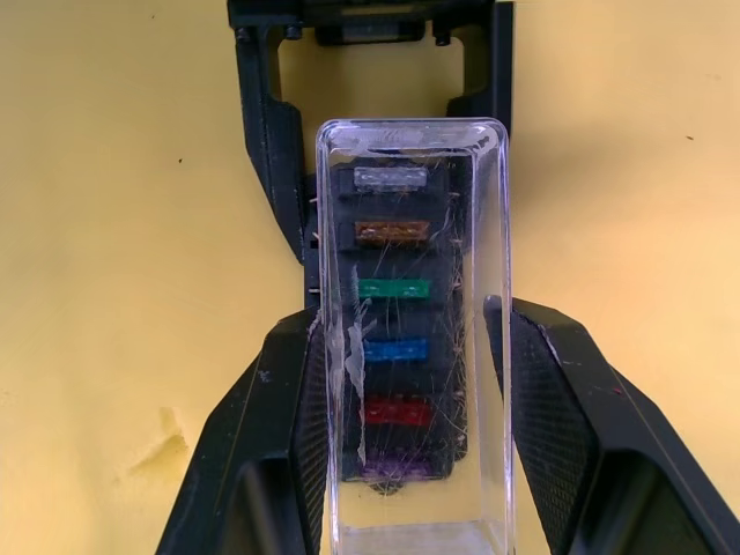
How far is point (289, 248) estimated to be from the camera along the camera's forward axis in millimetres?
139

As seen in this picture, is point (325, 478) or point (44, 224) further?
point (44, 224)

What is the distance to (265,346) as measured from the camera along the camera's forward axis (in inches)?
2.98

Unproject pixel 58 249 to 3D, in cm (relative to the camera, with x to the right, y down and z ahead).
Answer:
(-9.9, -0.9, 14.4)

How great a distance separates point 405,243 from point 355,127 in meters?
0.028

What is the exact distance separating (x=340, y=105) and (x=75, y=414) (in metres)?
0.130

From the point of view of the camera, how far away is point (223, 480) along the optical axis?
0.057m

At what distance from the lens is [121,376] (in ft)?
0.472

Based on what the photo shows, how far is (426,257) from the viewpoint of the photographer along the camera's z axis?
105 mm

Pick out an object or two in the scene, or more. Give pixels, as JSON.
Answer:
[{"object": "clear cover", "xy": [411, 335]}]

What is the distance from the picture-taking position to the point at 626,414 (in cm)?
6.1

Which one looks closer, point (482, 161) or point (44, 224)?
point (482, 161)

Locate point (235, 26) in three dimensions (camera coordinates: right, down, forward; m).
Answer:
(-0.034, -0.063, 0.113)

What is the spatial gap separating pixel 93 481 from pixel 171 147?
10.9cm

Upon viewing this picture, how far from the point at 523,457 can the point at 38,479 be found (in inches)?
5.87

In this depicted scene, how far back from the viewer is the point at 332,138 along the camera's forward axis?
0.314 feet

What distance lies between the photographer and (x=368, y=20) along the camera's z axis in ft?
0.423

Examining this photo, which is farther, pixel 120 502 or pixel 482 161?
pixel 120 502
